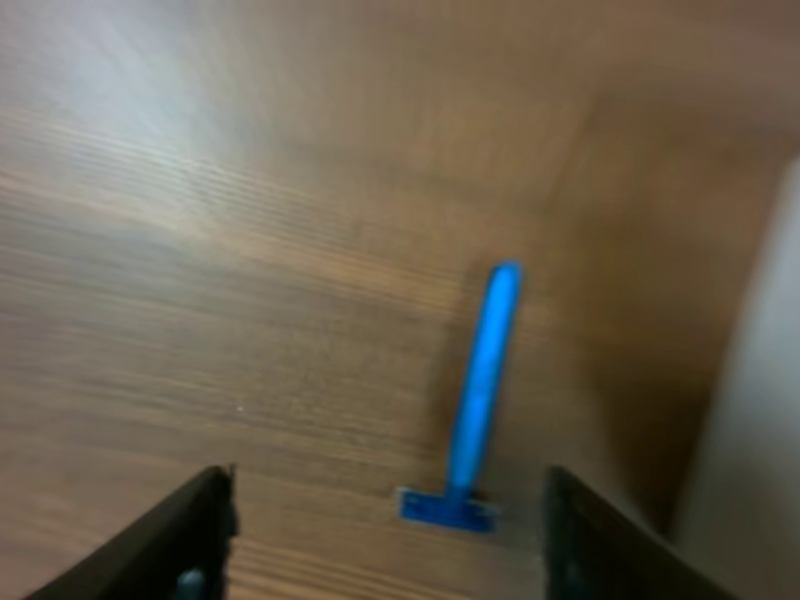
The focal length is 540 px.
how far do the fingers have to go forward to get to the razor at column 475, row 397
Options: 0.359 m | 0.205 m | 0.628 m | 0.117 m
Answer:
0.117 m
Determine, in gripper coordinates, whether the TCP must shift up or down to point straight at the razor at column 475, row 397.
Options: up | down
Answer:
down
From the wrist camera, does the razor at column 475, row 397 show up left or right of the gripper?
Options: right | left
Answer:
right
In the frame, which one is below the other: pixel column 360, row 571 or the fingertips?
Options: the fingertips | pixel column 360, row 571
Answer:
pixel column 360, row 571
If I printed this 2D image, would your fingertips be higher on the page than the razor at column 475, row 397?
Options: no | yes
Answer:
no
